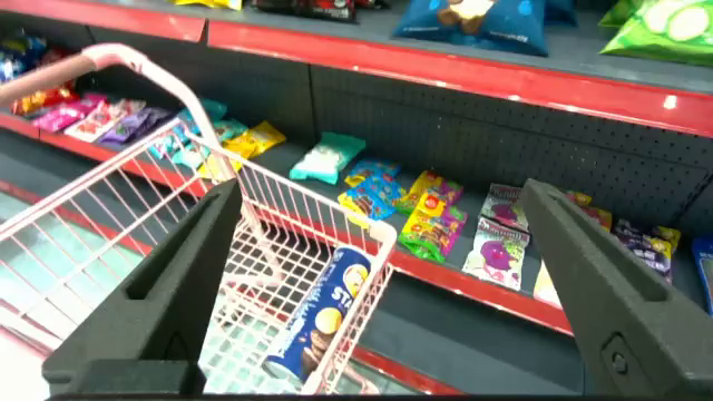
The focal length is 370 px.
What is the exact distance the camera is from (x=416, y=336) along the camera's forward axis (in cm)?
98.3

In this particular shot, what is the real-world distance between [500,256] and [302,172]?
456mm

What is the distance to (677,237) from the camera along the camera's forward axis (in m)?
0.685

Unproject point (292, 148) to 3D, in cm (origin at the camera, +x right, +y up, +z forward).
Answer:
(-16.9, 13.7, 92.6)

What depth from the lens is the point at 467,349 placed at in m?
0.958

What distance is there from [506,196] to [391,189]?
0.811 feet

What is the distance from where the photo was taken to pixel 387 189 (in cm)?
79.5

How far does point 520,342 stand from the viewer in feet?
3.162

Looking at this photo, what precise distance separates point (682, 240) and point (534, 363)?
456 mm

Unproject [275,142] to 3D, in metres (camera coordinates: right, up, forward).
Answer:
(-0.215, 0.156, 0.937)

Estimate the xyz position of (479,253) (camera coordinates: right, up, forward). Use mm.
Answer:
(227, -96, 673)

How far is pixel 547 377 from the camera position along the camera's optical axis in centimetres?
92.0

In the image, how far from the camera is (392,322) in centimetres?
100.9

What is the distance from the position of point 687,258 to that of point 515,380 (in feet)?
1.573

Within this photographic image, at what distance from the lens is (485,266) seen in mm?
658

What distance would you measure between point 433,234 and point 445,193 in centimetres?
11.3

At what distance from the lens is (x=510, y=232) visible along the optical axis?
2.295 ft
